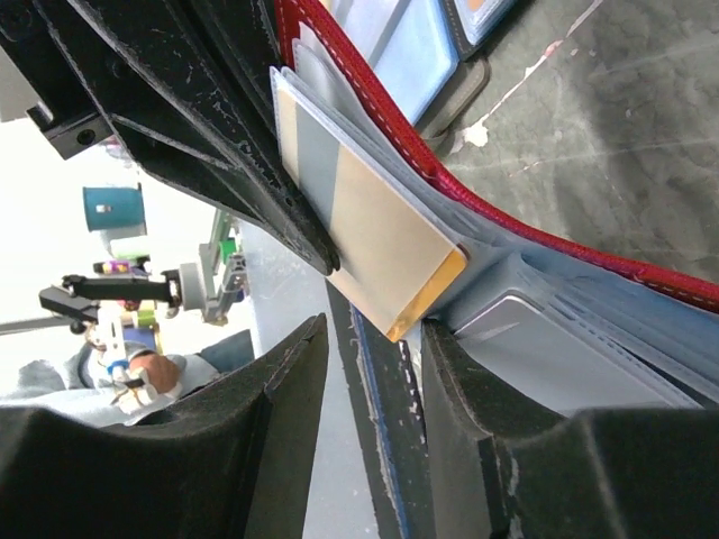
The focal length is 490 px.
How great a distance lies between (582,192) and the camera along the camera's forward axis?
0.186 meters

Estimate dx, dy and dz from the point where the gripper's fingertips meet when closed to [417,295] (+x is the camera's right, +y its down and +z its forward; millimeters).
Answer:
(11, -11, -23)

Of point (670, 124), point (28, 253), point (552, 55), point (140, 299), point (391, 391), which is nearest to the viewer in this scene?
point (670, 124)

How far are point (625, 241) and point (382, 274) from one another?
99 mm

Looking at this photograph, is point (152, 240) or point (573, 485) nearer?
point (573, 485)

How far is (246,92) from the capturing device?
126 mm

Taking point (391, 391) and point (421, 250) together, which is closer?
point (421, 250)

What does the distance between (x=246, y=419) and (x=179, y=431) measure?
0.042 feet

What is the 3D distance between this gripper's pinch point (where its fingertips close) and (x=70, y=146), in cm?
11.4

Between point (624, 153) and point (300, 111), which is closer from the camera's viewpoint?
point (300, 111)

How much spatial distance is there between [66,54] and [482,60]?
0.565ft

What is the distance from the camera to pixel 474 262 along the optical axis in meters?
0.112

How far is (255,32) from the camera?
0.408 feet

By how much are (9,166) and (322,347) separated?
321.1cm

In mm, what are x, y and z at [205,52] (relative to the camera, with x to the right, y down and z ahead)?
(-38, -53, 121)

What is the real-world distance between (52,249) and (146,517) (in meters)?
3.019

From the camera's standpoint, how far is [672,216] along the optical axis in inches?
6.02

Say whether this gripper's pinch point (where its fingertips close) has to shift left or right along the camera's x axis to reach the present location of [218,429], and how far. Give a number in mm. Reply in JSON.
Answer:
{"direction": "left", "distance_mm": 22}

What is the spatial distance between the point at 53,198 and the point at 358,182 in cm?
307.6

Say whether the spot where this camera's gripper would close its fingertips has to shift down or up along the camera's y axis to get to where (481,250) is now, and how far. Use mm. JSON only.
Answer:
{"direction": "up", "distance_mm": 22}

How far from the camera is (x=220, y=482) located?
5.8 cm

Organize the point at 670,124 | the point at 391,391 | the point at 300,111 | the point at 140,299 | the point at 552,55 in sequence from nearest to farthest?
the point at 300,111 → the point at 670,124 → the point at 552,55 → the point at 391,391 → the point at 140,299

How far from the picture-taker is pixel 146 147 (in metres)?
0.162

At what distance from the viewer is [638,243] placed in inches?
6.52

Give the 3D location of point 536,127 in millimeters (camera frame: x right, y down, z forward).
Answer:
(76, -61, 204)

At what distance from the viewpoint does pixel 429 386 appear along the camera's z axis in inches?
4.14

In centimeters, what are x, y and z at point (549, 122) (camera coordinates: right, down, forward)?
(7.9, -6.1, 19.7)
